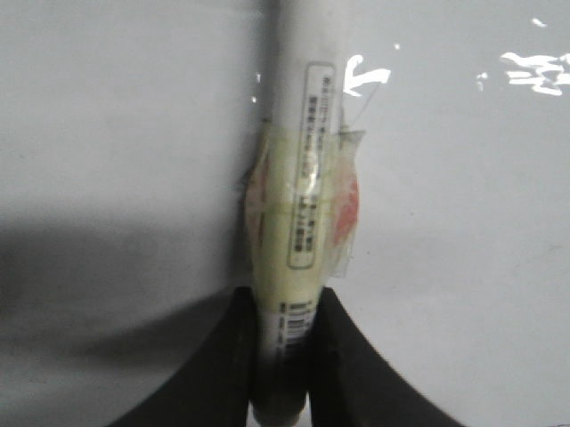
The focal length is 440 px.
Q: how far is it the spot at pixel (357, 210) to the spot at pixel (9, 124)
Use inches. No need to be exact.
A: 3 inches
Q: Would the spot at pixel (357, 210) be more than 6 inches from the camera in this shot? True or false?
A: false
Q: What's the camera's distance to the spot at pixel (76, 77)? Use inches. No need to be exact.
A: 4 inches
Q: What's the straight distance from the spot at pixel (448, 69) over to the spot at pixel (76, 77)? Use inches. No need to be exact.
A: 4 inches
